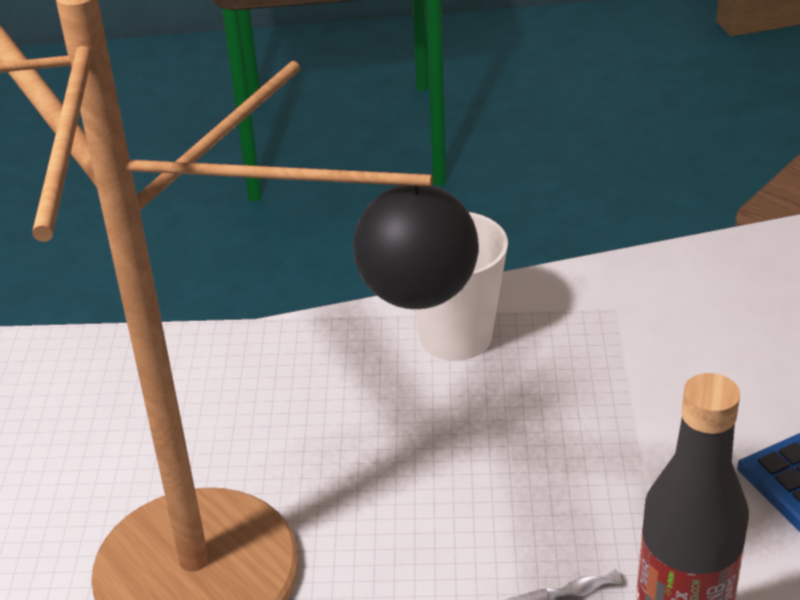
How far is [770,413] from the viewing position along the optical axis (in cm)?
107.2

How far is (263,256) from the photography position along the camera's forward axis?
8.904 ft

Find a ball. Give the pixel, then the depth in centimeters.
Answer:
[415, 246], 70.9 centimeters

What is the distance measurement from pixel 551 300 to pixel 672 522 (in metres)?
0.412

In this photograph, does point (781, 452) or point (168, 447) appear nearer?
point (168, 447)

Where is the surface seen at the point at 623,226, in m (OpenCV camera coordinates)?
(0.437, -0.144, 2.737)

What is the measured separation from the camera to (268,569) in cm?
95.6

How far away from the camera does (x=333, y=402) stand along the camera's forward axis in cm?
110.3

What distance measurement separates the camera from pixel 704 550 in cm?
79.7

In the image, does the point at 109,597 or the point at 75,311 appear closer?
the point at 109,597

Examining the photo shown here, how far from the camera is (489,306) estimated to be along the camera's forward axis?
1.105 m

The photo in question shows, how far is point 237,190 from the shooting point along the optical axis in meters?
2.893

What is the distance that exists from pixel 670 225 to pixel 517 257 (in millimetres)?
315

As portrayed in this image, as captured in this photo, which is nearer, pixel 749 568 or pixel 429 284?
pixel 429 284

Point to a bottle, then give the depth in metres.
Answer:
(696, 503), 0.786 metres

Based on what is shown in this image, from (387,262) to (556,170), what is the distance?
2223mm

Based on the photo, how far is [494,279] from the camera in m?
1.086

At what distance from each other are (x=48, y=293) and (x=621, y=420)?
5.878 ft

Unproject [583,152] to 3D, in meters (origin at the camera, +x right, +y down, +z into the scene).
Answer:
(0.386, -0.310, 2.945)
